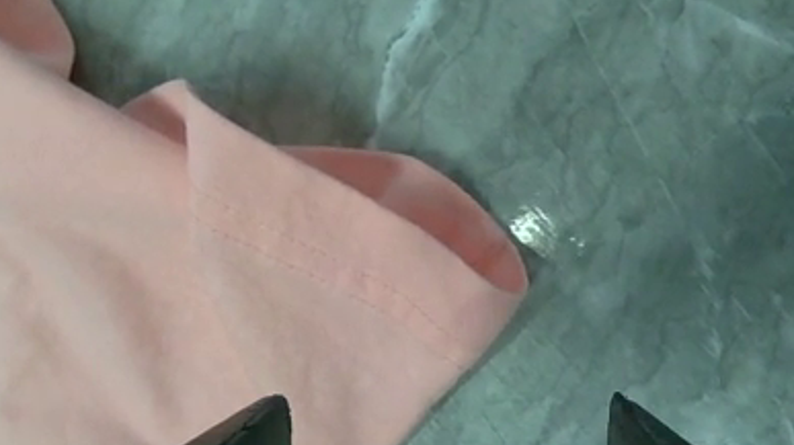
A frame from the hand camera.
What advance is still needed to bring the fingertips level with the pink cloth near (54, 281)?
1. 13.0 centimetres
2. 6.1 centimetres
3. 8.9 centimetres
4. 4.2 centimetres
3. 8.9 centimetres
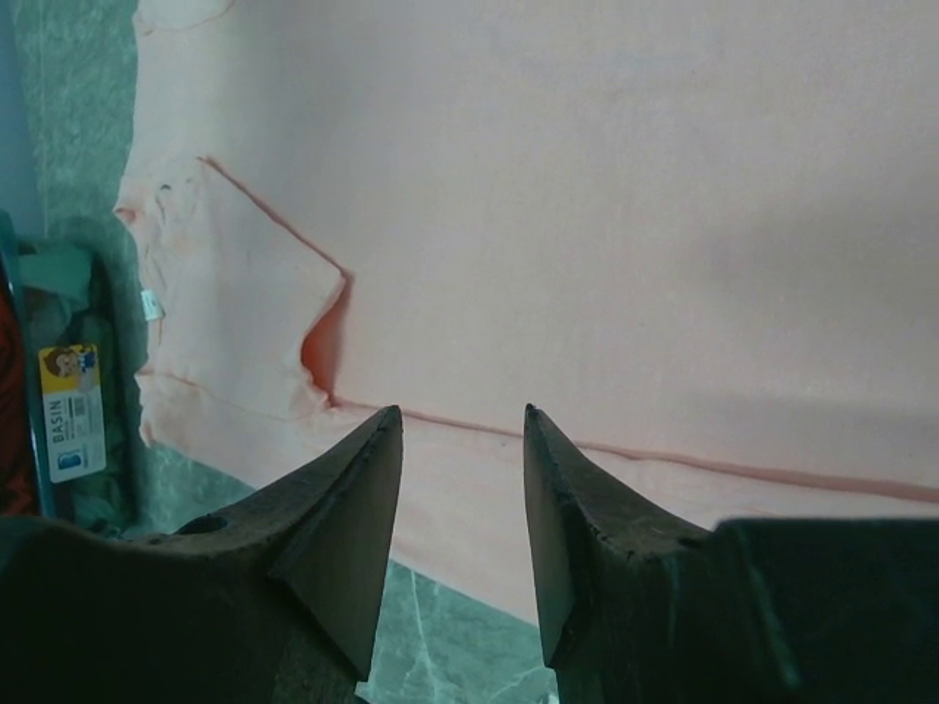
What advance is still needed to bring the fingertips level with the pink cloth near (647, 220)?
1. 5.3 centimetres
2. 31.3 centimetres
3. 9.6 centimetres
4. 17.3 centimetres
3. 9.6 centimetres
